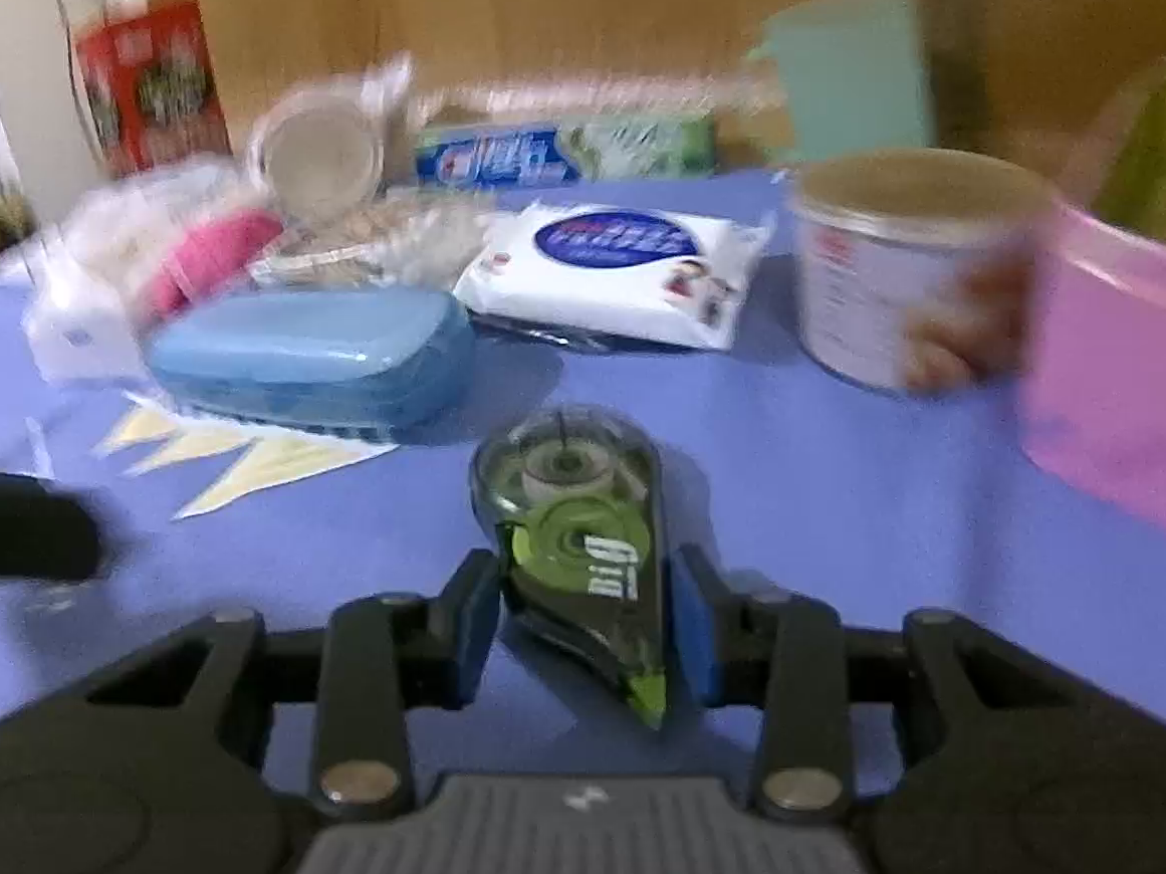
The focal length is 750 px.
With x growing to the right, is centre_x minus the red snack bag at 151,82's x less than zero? No.
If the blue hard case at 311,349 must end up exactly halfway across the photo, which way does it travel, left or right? Right.
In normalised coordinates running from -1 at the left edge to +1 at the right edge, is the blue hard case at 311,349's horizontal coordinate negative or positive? Negative.
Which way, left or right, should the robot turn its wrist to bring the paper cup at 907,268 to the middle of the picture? Right.
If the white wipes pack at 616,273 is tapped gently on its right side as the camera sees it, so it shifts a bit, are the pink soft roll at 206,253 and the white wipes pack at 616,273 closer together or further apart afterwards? Closer together.
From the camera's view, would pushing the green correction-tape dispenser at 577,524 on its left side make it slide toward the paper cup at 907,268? Yes.
